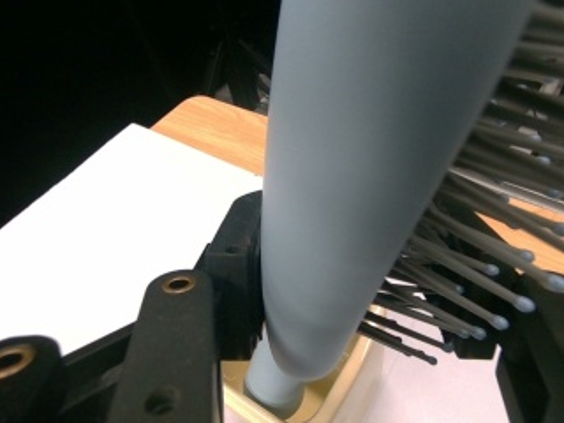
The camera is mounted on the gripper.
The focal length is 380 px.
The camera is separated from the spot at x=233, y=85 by 145.3 cm.
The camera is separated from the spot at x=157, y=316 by 6.6 cm.
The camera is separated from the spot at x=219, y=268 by 7.9 cm.
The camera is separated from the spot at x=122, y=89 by 116.2 cm.
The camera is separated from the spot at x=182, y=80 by 137.7 cm.
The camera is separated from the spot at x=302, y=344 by 8.3 cm.
